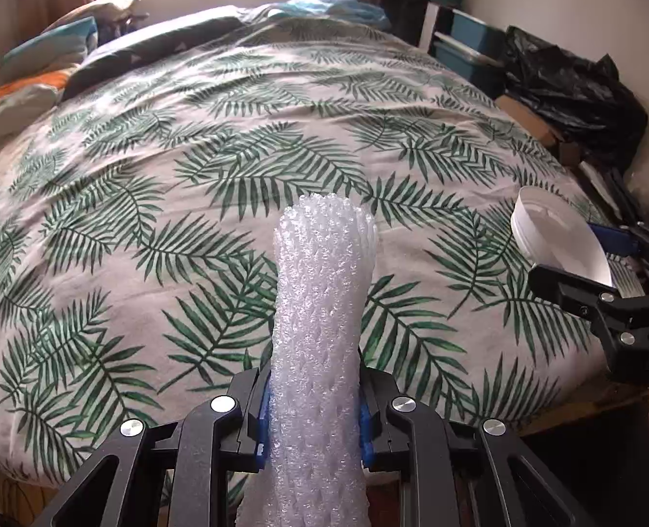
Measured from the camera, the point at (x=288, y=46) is 23.2 in away.
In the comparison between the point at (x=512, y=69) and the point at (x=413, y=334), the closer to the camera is the point at (x=413, y=334).
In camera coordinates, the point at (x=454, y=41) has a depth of 44.3 in.
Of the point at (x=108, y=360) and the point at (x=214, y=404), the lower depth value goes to the point at (x=214, y=404).
